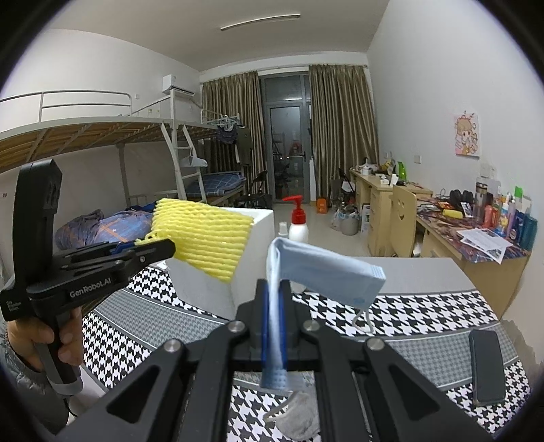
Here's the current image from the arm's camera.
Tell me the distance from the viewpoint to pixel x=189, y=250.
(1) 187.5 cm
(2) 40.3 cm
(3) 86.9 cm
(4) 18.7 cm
(4) 18.7 cm
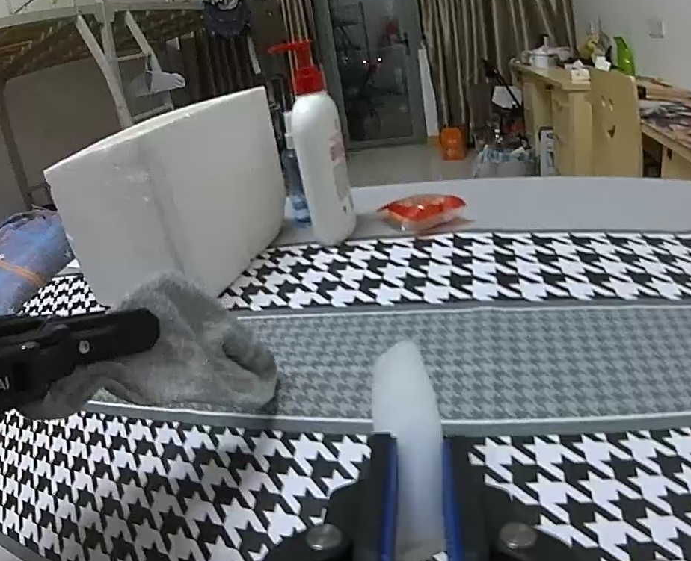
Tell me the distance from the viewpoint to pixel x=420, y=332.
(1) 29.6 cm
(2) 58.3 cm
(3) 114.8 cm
(1) 29.6 cm
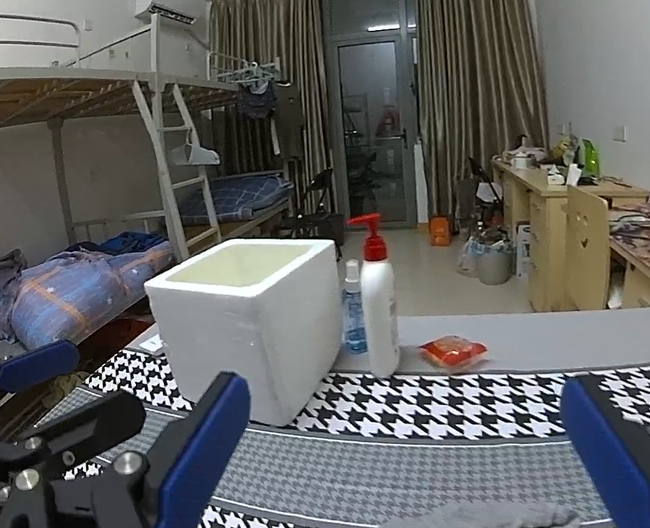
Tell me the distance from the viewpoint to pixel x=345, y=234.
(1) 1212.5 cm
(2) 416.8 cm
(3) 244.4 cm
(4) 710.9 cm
(2) 416.8 cm
